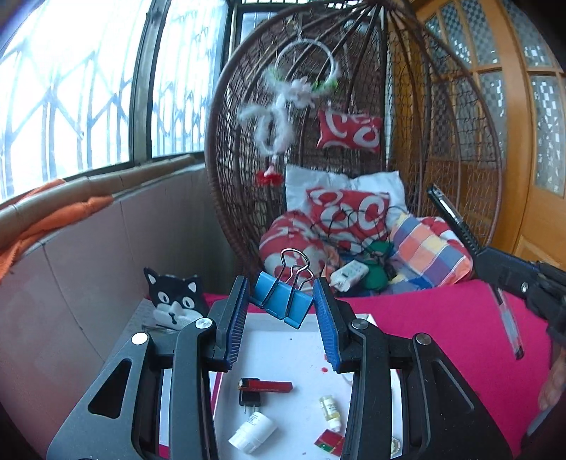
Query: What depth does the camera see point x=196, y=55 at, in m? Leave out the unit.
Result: 0.901
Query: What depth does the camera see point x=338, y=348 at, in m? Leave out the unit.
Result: 0.069
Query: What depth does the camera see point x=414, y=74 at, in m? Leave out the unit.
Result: 0.770
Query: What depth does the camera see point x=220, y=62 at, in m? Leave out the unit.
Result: 1.123
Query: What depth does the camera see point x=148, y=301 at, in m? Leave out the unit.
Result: 0.401
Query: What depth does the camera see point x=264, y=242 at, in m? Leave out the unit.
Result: 0.562
